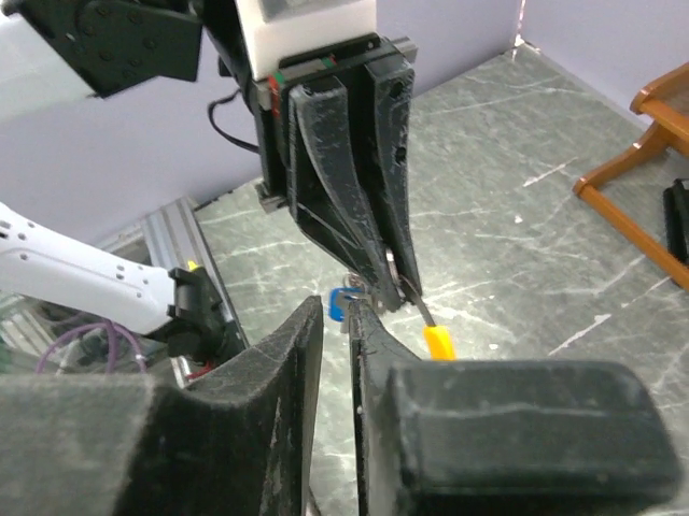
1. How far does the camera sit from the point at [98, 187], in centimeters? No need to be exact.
67 cm
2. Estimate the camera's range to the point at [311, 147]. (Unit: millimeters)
184 mm
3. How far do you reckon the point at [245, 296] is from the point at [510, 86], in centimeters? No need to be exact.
60 cm
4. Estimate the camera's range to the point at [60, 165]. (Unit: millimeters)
619 mm
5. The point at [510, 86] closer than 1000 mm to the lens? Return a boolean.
true
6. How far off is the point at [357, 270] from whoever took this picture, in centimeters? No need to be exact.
24 cm
